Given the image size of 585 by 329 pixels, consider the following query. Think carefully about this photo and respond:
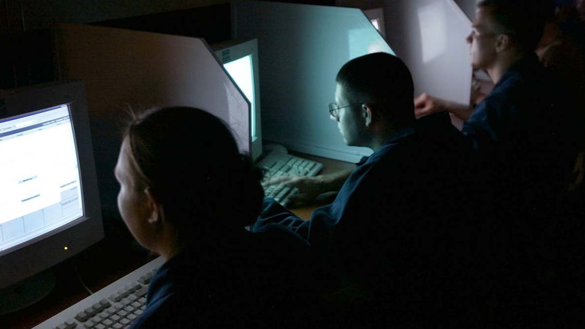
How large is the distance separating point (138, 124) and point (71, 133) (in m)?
0.41

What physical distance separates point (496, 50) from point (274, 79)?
2.73 ft

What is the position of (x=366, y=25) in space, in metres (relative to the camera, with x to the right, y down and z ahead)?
(0.25, -0.46, 1.98)

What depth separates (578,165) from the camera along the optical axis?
2.52 m

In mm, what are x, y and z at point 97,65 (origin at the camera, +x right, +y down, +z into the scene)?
(-475, -242, 1446)

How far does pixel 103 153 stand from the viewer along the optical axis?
1523 mm

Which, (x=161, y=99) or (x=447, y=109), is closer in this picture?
(x=161, y=99)

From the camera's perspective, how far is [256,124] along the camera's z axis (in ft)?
6.36

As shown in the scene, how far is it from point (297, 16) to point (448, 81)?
84 centimetres

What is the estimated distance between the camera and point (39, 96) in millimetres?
1171

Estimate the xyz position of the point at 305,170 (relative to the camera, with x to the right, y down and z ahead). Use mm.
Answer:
(42, 20, 1987)

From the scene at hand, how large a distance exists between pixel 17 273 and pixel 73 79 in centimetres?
47

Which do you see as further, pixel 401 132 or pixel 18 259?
pixel 401 132

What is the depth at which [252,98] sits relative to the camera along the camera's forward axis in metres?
1.93

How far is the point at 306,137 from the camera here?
2.19 m

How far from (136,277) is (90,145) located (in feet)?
1.00

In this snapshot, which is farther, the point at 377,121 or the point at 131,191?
the point at 377,121

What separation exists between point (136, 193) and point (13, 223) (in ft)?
1.33

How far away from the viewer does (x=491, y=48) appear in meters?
2.21

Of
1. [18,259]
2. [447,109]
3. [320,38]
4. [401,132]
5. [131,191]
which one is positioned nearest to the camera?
[131,191]

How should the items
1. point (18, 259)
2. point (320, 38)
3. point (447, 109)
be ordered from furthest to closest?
point (447, 109) > point (320, 38) > point (18, 259)

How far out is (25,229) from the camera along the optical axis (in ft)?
3.96

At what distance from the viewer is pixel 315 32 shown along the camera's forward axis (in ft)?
6.71
